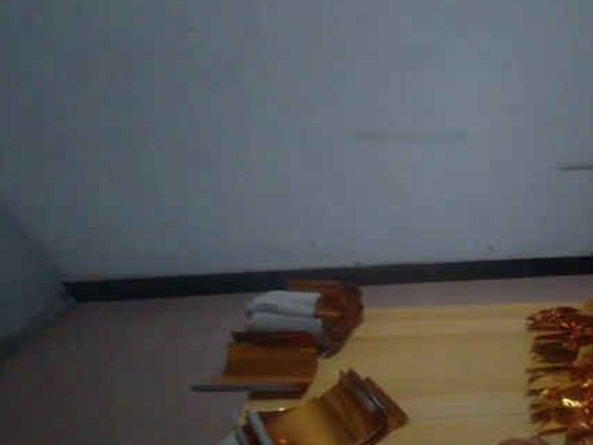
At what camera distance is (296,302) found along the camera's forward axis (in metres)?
0.633

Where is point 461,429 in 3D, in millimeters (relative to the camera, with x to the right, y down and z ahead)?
(157, 293, 415)

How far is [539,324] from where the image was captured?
56.9cm

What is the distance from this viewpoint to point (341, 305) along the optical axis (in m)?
0.675

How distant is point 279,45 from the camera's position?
1567mm

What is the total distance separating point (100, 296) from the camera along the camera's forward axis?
2.334 m

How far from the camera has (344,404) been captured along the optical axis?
47.5 centimetres

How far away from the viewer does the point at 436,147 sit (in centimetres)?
161.6

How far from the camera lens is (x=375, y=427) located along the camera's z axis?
44.0 cm

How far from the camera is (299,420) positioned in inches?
18.45
